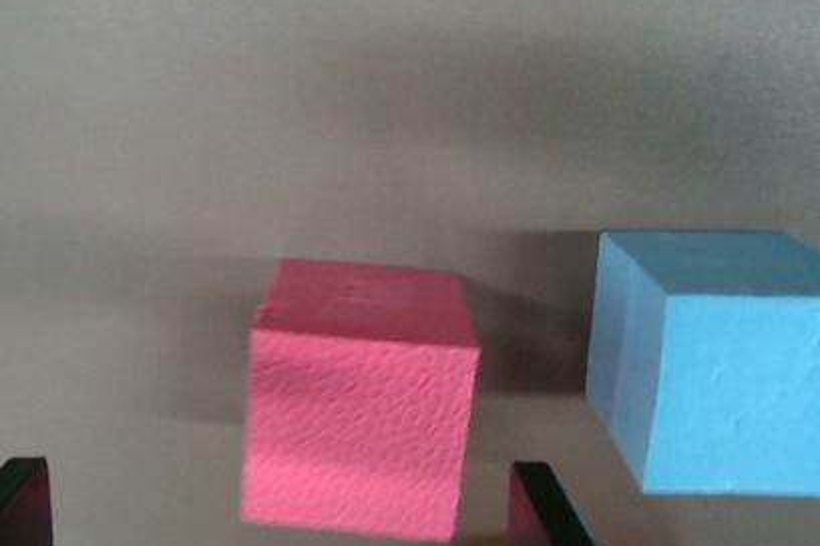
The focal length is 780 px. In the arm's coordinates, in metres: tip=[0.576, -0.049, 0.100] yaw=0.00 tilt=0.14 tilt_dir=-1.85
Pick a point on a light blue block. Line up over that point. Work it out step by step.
Light blue block: at (742, 364)
Going straight down, the gripper lands at: (296, 402)
Offset right in the picture ≈ 0.119 m
Offset up in the picture ≈ 0.009 m
Picture right, in the arm's axes = (cos(yaw), sin(yaw)) = (cos(0.00), sin(0.00)) = (1.000, 0.000)
Picture up, in the arm's axes = (-sin(yaw), cos(yaw)) = (0.000, 1.000)
Move = offset right × picture right + offset up × picture up = 0.119 × (1.000, 0.000) + 0.009 × (0.000, 1.000) = (0.119, 0.009) m
Target = tip + move = (0.576, -0.049) + (0.119, 0.009) = (0.695, -0.040) m
Length of the move = √(0.119² + 0.009²) = 0.119 m
Lined up before moving (within 0.02 m)? 0.119 ≥ 0.02, so no
